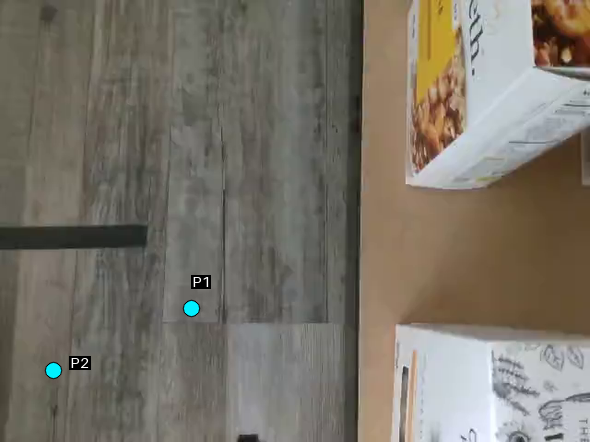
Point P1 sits forty-six centimetres from the camera.
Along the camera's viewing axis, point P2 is forty-five centimetres out.
